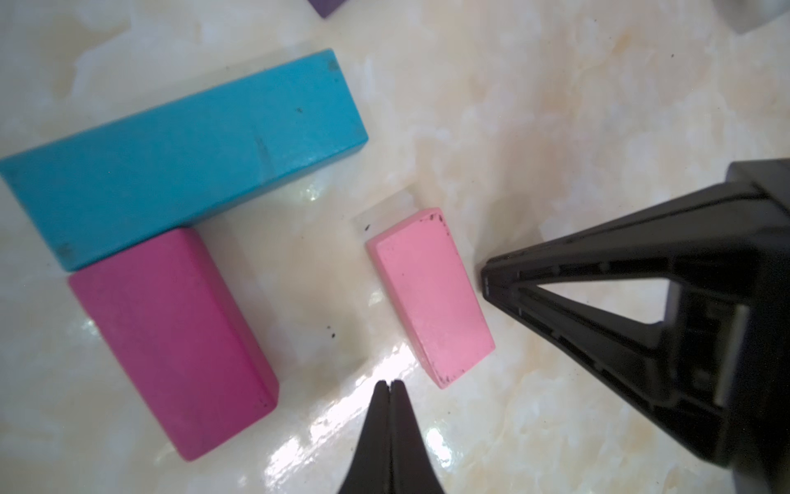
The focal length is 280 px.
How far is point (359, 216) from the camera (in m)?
0.108
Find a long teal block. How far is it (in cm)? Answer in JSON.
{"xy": [133, 179], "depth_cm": 7.4}
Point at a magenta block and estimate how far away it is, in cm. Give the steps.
Pixel: (154, 297)
Edges: (127, 249), (237, 432)
Size in pixels = √((237 - 127)² + (432 - 249)²) = 214 px
Real size ≈ 6.0 cm
Distance from the camera = focal length · real size / size in pixels = 280 · 6.0 / 214 = 7.9 cm
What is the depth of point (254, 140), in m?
0.083
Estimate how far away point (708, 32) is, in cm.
16.9
